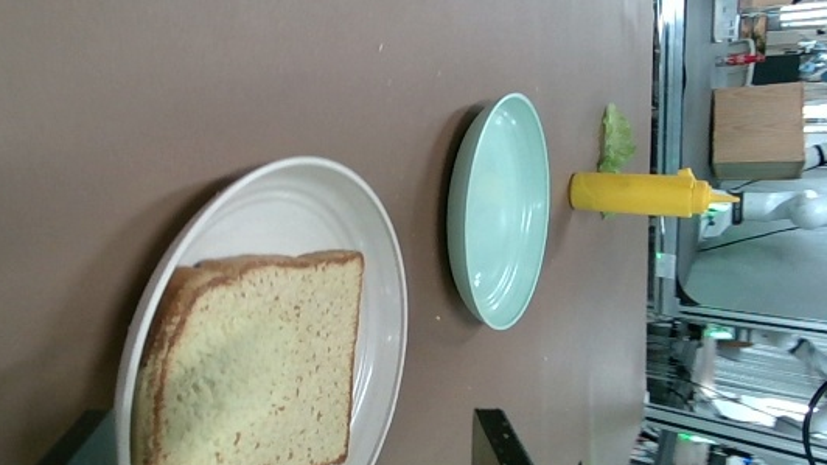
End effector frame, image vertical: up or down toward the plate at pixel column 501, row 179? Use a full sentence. Judging by the wrist camera, the tool tip reaches alignment with the plate at pixel column 501, row 179 by moving up.
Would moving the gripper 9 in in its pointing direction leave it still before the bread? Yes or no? No.
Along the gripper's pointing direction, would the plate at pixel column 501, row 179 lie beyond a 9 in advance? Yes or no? Yes.
